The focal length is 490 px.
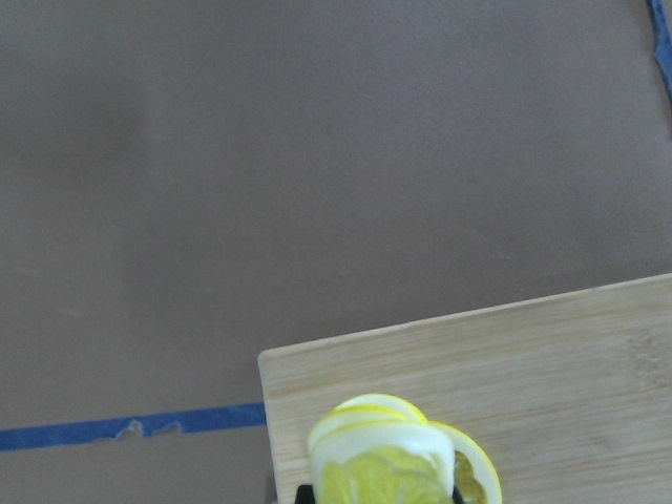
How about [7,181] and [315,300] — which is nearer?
[315,300]

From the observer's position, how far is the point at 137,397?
234mm

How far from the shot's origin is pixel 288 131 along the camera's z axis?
24.8 cm

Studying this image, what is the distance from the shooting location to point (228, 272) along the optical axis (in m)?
0.239

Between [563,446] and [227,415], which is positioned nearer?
[563,446]

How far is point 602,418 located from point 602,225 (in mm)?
85

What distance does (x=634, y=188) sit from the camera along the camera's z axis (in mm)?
223

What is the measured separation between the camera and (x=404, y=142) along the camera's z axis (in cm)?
24.0

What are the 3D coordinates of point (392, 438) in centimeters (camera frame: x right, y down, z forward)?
(1.5, 5.1, 13.1)

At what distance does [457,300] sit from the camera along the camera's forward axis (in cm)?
22.4

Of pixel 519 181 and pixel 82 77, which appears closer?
pixel 519 181

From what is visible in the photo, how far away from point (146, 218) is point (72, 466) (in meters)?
0.125

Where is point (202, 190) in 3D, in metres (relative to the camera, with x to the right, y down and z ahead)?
(-0.069, -0.031, 0.248)

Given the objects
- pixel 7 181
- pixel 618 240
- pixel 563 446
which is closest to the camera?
pixel 563 446

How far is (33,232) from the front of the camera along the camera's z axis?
255 mm

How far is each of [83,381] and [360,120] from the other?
189mm

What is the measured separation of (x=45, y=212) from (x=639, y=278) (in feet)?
0.963

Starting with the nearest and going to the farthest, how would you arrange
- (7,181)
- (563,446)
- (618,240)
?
1. (563,446)
2. (618,240)
3. (7,181)

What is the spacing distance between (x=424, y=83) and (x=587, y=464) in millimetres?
185

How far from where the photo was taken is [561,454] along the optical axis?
19.4 centimetres

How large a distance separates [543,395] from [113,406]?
19.6 centimetres

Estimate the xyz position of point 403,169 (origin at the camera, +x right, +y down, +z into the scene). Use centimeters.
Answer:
(3.2, -4.0, 23.8)

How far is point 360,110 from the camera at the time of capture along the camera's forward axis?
0.245 metres
